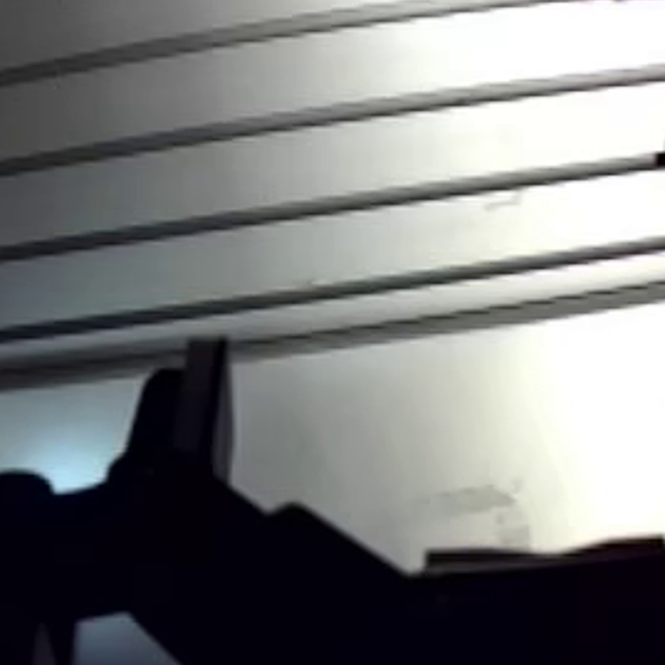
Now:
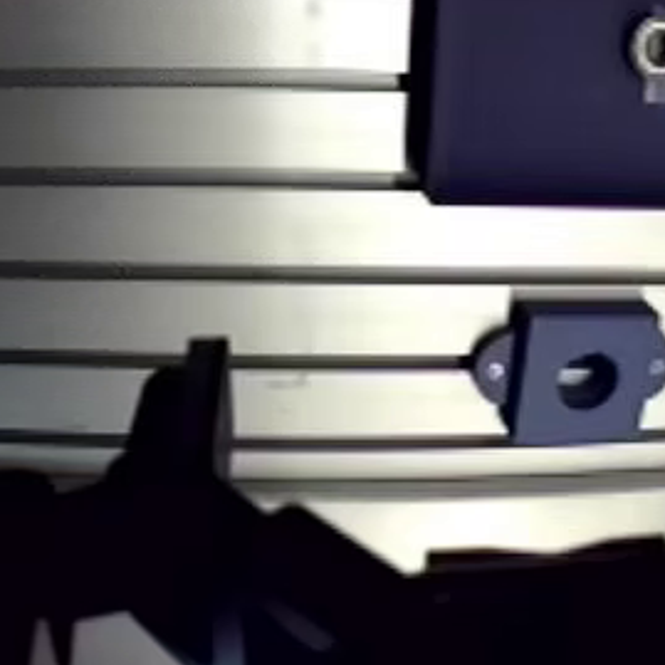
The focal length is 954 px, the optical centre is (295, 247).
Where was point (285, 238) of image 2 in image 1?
[479, 59]
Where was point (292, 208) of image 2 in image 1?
[482, 29]
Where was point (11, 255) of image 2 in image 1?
[219, 117]
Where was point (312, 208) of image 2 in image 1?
[500, 27]
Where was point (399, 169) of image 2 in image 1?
out of view
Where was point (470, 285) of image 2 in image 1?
[657, 82]
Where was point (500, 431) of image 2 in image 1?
out of view
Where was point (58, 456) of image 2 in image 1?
[285, 316]
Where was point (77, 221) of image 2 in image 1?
[281, 72]
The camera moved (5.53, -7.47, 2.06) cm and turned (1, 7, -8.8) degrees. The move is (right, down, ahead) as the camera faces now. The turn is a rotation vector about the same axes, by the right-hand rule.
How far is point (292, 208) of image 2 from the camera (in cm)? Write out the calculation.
In image 1: (482, 29)
Lens distortion: too large to triangulate
Estimated depth ≈ 47.4 cm
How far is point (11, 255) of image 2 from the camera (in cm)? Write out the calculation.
In image 1: (219, 117)
Lens distortion: too large to triangulate
Estimated depth ≈ 47.4 cm
